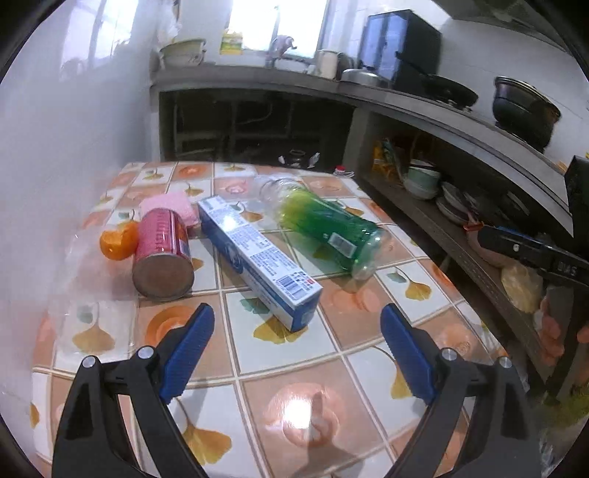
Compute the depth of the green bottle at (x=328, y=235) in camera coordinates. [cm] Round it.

27 centimetres.

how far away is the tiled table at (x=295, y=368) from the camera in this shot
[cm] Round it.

18 centimetres.

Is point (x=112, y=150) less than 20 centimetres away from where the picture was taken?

No.

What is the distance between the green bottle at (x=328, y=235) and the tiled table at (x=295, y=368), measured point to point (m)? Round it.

0.16 metres.

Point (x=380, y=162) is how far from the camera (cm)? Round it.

100 centimetres.

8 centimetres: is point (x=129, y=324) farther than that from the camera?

Yes.

